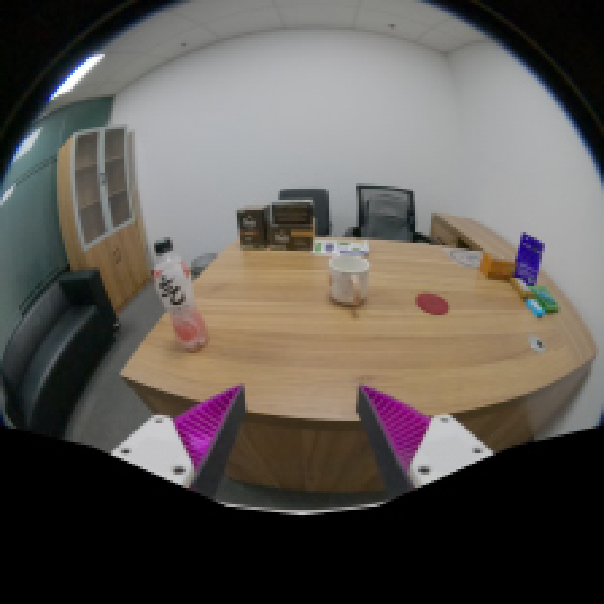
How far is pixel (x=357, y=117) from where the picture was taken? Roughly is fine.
About 140 centimeters from the camera.
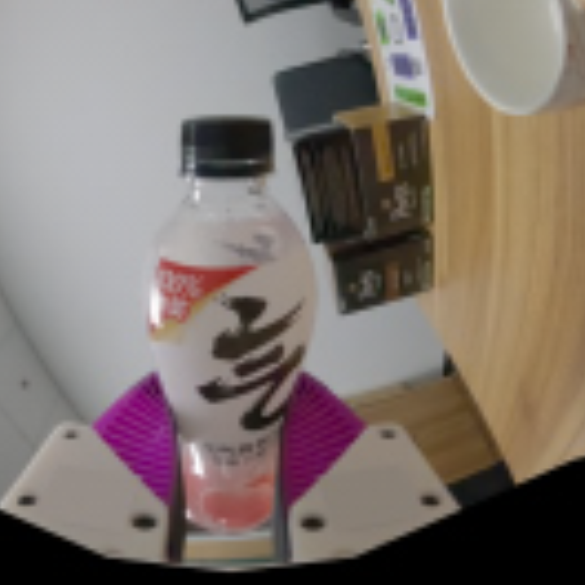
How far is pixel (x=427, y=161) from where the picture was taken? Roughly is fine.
About 43 centimeters from the camera.
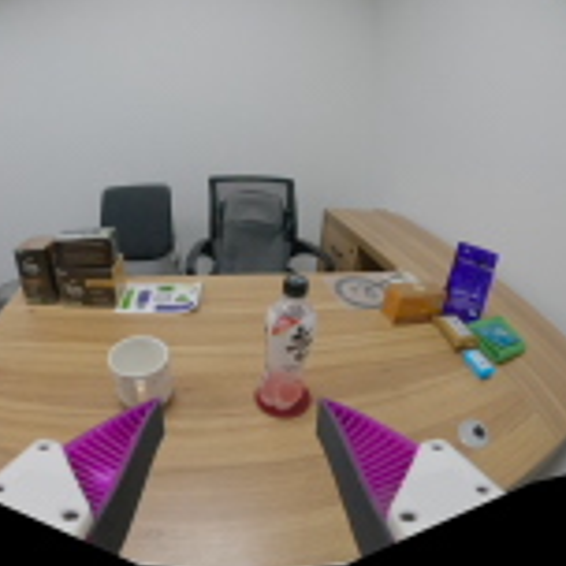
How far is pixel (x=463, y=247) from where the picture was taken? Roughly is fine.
About 72 centimeters from the camera.
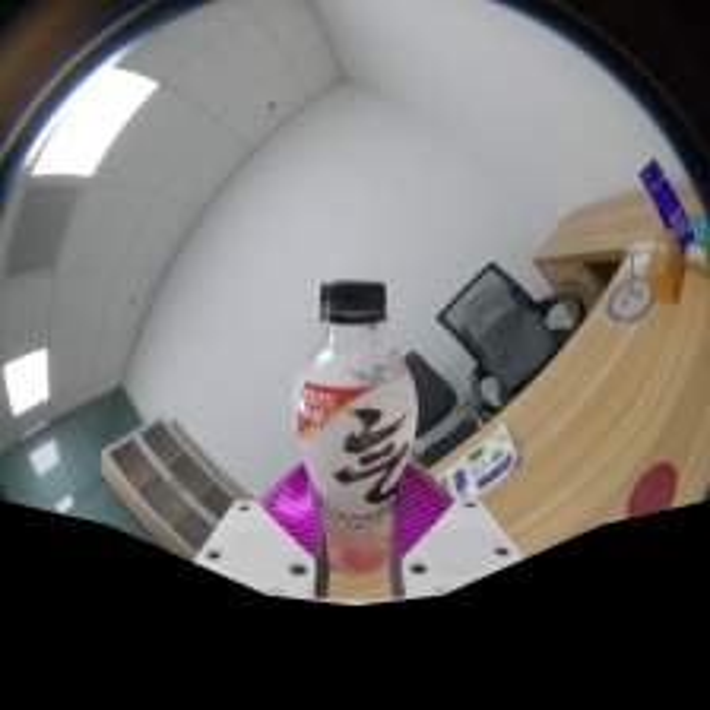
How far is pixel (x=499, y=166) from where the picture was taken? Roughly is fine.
About 127 centimeters from the camera.
